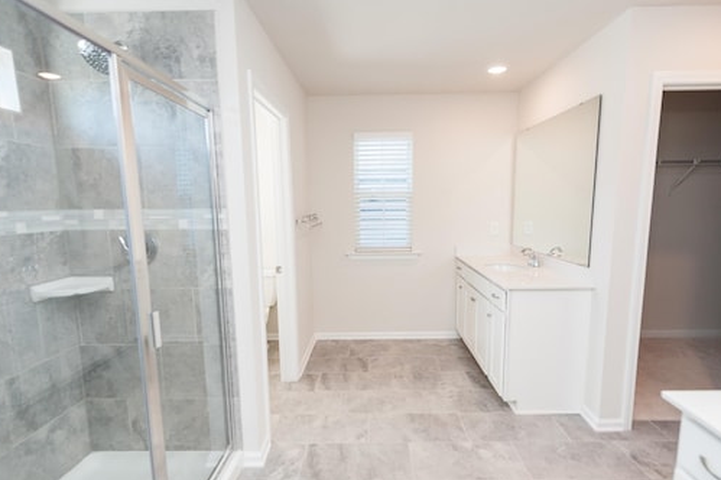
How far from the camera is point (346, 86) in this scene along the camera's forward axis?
336cm

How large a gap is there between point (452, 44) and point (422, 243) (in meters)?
1.89

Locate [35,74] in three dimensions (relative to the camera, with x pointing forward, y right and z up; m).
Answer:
(1.82, -1.60, 0.81)

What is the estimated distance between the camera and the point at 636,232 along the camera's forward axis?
2.09 metres

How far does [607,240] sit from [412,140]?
2.06 meters

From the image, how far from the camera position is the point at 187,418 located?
6.26ft

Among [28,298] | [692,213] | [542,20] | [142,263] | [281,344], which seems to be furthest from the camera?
[692,213]

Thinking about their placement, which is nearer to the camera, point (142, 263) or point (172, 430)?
point (142, 263)

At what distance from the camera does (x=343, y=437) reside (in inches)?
88.3

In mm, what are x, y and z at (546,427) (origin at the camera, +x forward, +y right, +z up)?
(2276, 1249, -1253)

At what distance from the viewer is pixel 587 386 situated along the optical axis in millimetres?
2349

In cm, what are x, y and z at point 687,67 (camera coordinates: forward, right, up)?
(200, 189, 99)

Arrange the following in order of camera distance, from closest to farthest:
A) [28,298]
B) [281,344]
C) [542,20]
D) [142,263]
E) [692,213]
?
[142,263], [28,298], [542,20], [281,344], [692,213]

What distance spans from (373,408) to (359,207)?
1.97 m

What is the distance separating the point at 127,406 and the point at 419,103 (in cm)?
341

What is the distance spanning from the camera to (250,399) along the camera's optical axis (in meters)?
2.00

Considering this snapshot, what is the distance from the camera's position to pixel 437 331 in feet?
12.5

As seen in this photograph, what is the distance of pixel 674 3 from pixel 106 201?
330 cm

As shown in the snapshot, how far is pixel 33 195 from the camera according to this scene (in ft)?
5.88

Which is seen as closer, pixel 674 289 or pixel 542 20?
pixel 542 20

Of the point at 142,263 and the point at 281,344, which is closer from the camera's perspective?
the point at 142,263

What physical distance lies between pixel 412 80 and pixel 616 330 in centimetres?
253

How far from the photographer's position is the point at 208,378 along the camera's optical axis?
198 cm
